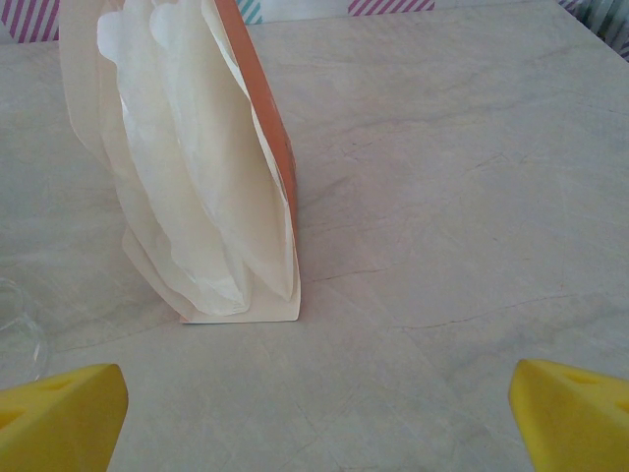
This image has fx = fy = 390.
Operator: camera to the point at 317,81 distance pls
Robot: 31.6 cm.
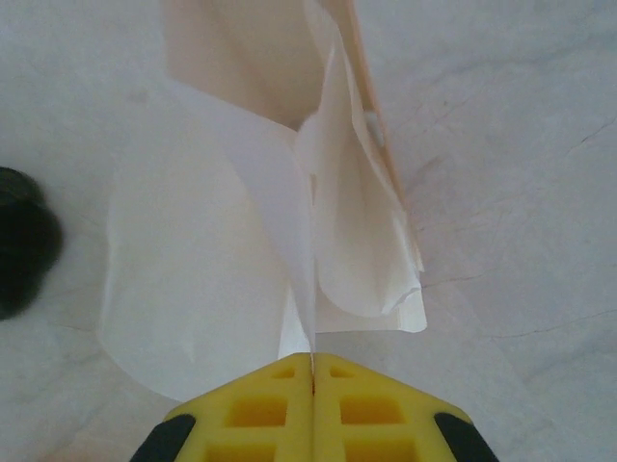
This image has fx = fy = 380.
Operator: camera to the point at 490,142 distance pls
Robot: 21.8 cm.
